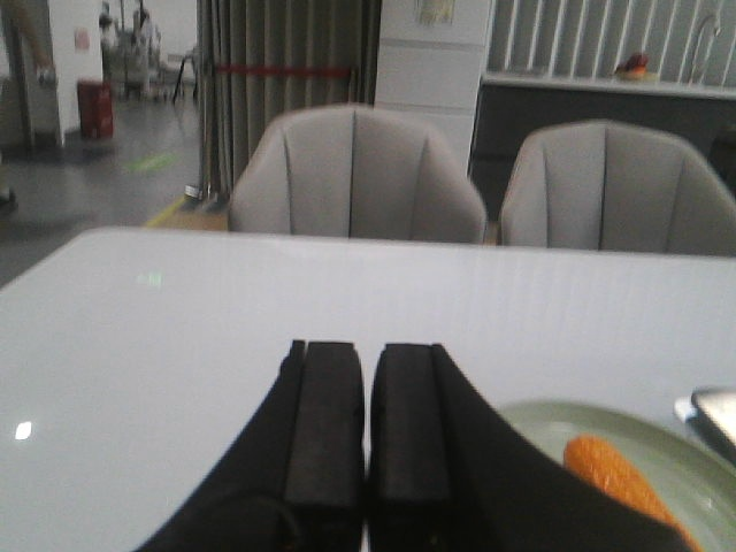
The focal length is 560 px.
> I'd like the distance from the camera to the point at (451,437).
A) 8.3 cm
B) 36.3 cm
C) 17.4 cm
A
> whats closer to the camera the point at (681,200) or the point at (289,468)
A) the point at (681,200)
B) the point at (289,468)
B
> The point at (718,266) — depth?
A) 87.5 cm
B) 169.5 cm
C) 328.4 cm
A
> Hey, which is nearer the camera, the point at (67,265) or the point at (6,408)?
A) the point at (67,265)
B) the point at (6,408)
B
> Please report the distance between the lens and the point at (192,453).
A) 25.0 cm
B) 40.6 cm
B
